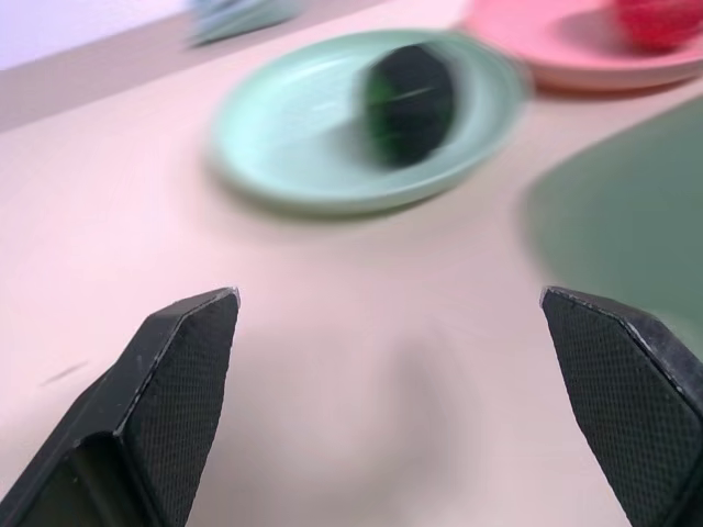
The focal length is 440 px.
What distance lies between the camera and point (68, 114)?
0.387 m

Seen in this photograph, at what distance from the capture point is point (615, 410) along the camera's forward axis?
74 mm

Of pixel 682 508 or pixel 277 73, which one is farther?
pixel 277 73

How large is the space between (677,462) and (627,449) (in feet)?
0.035

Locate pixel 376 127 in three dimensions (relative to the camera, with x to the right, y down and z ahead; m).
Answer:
(0.013, -0.073, 0.230)

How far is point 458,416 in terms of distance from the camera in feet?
0.478

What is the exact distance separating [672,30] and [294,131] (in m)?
0.248

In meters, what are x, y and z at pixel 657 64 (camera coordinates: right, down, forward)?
(0.186, -0.123, 0.259)

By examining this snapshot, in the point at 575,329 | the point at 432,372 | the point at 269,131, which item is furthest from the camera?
the point at 269,131

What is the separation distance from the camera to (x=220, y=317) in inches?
3.56

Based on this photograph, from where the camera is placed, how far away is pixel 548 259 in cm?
18.9

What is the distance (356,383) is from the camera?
6.33 inches

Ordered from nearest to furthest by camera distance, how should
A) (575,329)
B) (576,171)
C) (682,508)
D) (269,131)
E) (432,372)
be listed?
(682,508) → (575,329) → (432,372) → (576,171) → (269,131)

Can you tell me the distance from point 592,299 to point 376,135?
0.559ft

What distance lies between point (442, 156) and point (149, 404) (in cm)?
21.4

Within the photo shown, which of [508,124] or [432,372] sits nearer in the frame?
[432,372]

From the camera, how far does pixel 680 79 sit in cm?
26.4

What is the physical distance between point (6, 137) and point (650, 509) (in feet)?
1.613

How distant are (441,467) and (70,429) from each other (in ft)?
0.359

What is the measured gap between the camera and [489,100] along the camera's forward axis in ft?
0.870

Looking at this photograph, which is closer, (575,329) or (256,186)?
(575,329)

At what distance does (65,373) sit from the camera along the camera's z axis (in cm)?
18.7

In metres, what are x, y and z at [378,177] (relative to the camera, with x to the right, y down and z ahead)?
(0.015, -0.049, 0.243)
